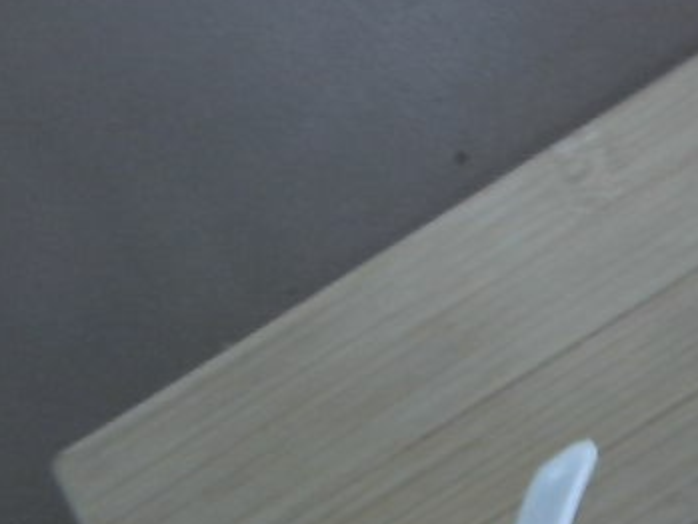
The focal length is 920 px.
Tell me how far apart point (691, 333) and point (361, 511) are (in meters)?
0.084

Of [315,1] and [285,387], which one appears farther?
[315,1]

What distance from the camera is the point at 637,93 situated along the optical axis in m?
0.230

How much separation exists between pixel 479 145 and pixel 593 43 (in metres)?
0.040

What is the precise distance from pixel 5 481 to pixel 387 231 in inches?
4.43

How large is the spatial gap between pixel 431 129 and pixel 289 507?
3.94 inches

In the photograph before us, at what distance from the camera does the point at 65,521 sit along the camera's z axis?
0.231 m

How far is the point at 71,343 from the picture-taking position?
0.244 metres

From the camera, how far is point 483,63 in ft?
0.785

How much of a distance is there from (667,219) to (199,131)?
0.403 ft

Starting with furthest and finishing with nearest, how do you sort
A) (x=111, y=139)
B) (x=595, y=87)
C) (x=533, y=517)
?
1. (x=111, y=139)
2. (x=595, y=87)
3. (x=533, y=517)

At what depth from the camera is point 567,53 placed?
0.772ft

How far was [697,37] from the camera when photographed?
23.0 cm

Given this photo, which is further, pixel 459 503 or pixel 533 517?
pixel 459 503

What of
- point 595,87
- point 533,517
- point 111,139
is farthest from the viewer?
point 111,139

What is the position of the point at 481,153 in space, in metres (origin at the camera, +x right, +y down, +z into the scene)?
(0.034, -0.028, 0.235)

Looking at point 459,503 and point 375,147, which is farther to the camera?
point 375,147

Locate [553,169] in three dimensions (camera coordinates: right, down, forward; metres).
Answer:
(0.048, -0.022, 0.215)

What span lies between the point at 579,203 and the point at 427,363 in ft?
0.169

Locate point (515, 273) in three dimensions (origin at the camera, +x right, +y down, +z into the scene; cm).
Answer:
(3.8, 0.3, 21.2)

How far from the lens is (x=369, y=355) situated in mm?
215

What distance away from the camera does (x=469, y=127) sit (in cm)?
23.7

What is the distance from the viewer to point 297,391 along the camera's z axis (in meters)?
0.217
